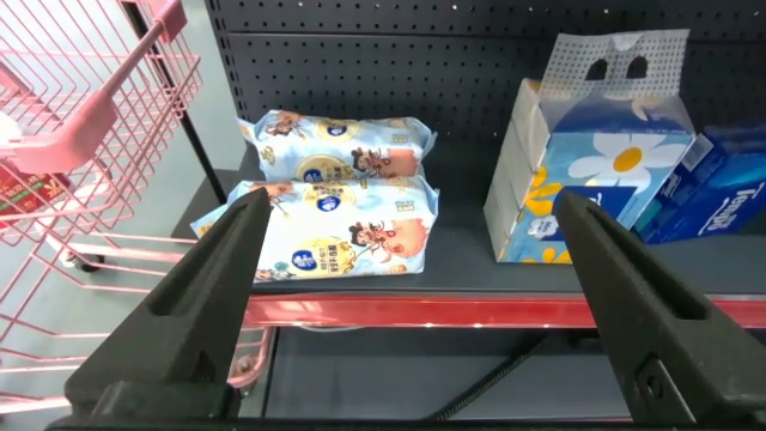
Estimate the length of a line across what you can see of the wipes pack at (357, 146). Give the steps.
Physical size ≈ 22.1 cm
Opposite edges: (256, 146), (431, 146)
Size in pixels = 431 - 256 = 175 px
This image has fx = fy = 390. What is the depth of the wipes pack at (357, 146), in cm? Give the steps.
Depth = focal length * physical size / size in pixels = 390 * 22.1 / 175 = 49.3 cm
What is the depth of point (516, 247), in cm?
46.4
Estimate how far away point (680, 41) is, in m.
0.355
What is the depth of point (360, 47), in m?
0.542
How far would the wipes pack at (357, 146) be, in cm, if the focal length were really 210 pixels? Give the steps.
Depth = focal length * physical size / size in pixels = 210 * 22.1 / 175 = 26.5 cm
